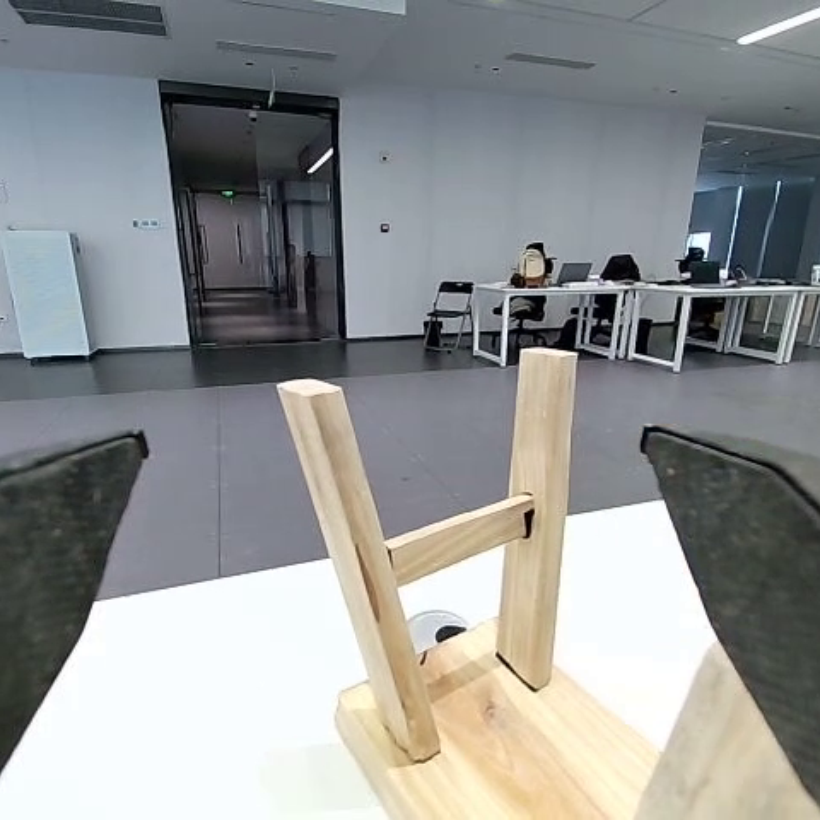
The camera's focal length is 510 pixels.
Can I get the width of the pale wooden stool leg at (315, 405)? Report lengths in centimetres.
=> approximately 2.7 centimetres
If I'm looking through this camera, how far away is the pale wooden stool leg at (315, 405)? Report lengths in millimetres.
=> approximately 226 millimetres
